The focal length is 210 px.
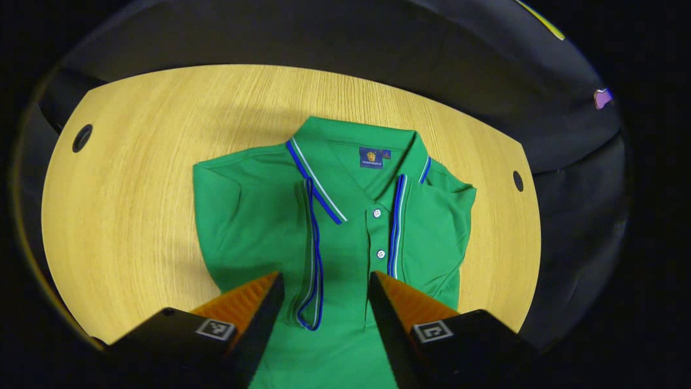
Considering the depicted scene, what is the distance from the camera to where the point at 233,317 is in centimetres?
7.5

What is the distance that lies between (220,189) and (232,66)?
0.692ft

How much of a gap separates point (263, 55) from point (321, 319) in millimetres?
352

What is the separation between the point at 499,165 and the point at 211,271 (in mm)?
481

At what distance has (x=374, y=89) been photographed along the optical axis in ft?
0.861

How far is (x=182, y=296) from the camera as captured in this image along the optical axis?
0.118 meters

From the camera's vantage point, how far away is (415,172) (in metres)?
0.221

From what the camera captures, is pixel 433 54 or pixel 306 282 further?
pixel 433 54

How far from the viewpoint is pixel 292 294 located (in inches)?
6.06

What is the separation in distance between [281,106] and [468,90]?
0.298 metres

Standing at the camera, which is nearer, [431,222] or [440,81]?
[431,222]

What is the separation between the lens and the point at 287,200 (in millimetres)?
176

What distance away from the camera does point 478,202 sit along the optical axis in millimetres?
259

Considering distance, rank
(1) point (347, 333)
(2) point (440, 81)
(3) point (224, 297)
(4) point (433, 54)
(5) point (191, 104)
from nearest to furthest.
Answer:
1. (3) point (224, 297)
2. (1) point (347, 333)
3. (5) point (191, 104)
4. (4) point (433, 54)
5. (2) point (440, 81)

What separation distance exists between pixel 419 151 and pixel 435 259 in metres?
0.142

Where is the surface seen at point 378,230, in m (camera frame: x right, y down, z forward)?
(0.032, 0.039, 0.190)

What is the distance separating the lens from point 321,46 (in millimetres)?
198

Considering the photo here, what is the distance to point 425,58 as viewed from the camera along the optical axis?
0.209 metres

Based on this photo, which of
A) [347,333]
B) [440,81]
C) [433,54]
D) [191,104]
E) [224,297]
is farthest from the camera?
[440,81]

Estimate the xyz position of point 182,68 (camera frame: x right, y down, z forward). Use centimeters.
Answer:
(-23.8, -21.7, 17.6)

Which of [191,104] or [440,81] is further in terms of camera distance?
[440,81]

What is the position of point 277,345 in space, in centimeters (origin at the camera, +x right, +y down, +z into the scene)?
(-5.8, 15.5, 13.1)

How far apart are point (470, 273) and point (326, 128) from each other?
26.6 cm
